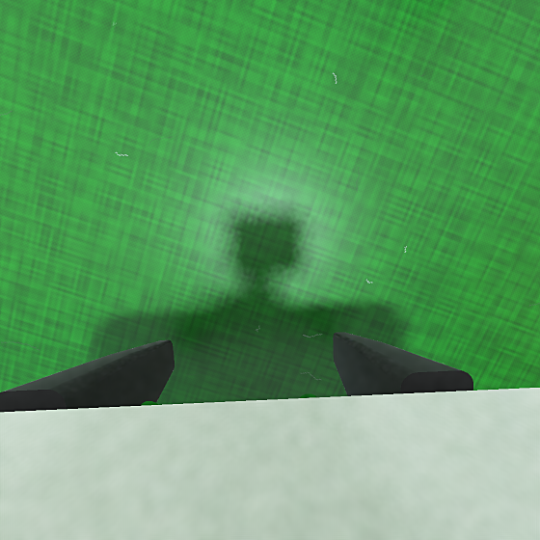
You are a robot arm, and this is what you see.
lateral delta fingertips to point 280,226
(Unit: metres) 0.013 m to the right
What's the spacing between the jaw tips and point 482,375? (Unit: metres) Approximately 0.130 m
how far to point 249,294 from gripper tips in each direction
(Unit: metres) 0.003 m to the left, 0.027 m up, 0.009 m forward
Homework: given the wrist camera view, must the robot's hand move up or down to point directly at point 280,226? Up
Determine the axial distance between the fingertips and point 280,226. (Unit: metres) Approximately 0.008 m
